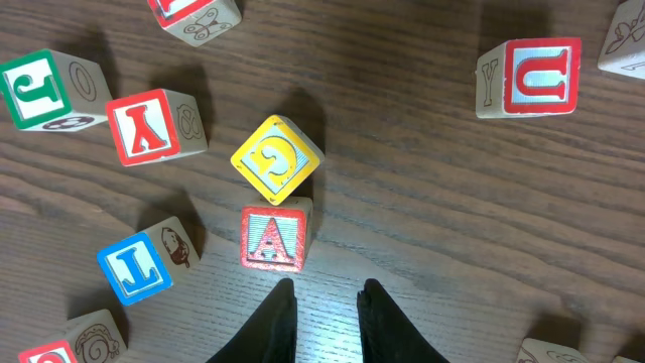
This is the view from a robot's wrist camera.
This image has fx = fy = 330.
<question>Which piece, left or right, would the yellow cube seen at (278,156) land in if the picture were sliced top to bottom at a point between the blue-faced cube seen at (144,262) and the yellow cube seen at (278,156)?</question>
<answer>right</answer>
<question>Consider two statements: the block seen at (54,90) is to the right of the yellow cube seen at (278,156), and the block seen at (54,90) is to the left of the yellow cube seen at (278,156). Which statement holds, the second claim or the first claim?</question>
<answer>the second claim</answer>
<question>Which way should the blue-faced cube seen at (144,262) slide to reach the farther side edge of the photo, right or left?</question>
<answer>right</answer>
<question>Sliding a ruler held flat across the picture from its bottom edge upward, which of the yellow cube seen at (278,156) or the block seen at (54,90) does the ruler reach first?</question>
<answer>the yellow cube</answer>
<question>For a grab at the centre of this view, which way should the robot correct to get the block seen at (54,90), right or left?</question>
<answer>left</answer>
